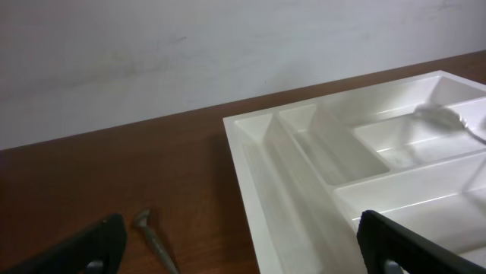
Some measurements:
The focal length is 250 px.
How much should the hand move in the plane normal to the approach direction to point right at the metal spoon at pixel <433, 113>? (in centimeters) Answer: Right: 28.5 centimeters, down: 5.6 centimeters.
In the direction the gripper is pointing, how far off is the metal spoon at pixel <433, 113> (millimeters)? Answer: Approximately 276 millimeters.
